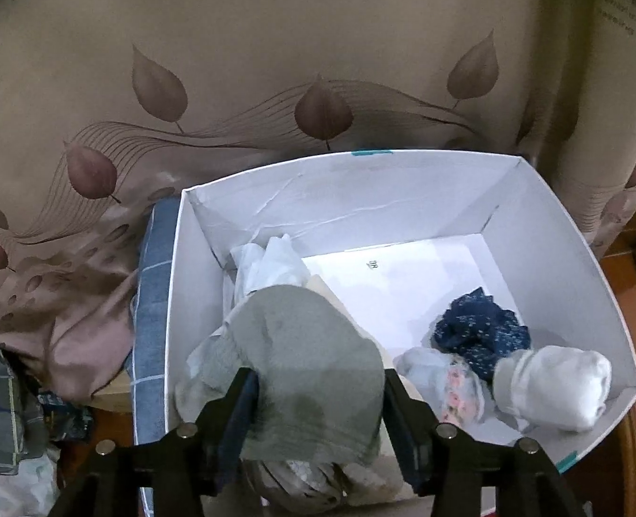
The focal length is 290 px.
What's the camera's distance to the surface at (250, 235)?
A. 15.7 cm B. 24.2 cm
-> B.
What's the camera's distance to the surface at (235, 60)?
A. 19.0 cm B. 36.3 cm
-> A.
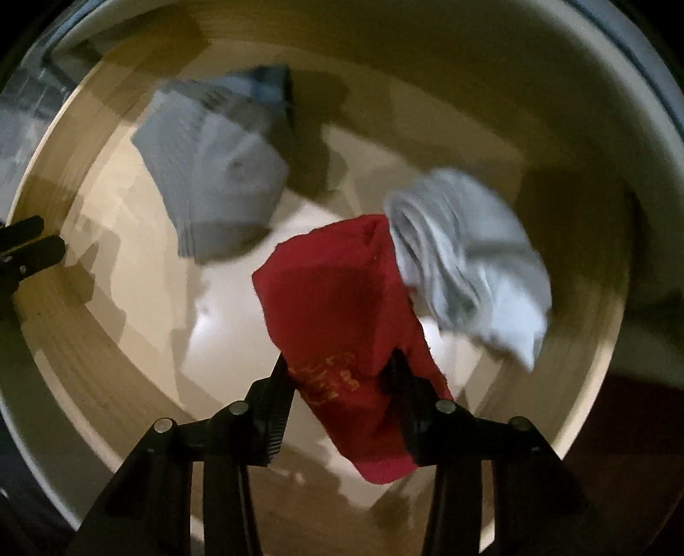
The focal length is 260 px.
What's the camera's distance to the surface at (381, 82)?
A. 14.8 cm B. 3.5 cm C. 7.2 cm D. 30.5 cm
-> A.
What's the camera's distance to the surface at (125, 200)?
A. 30.1 cm B. 62.8 cm C. 131.3 cm D. 14.4 cm
-> D.
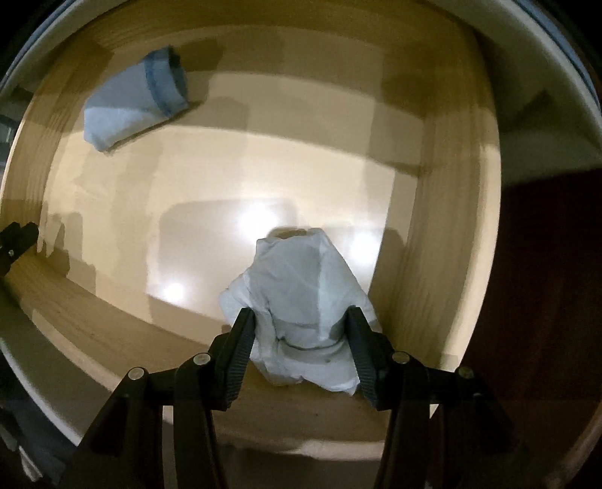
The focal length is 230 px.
What's the camera's distance to the surface at (148, 180)?
A. 45.1 cm B. 28.3 cm C. 17.8 cm D. 11.2 cm
-> D.
What's the camera's distance to the surface at (119, 155)?
A. 22.1 cm B. 11.1 cm
-> B.
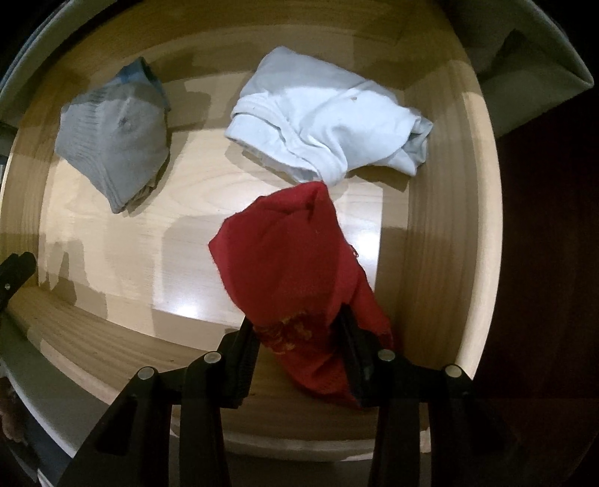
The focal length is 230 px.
What's the camera's distance to the surface at (286, 103)?
A. 5.8 cm B. 9.7 cm
-> B.
What's the camera's distance to the surface at (264, 260)?
A. 8.1 cm B. 4.0 cm
-> A.
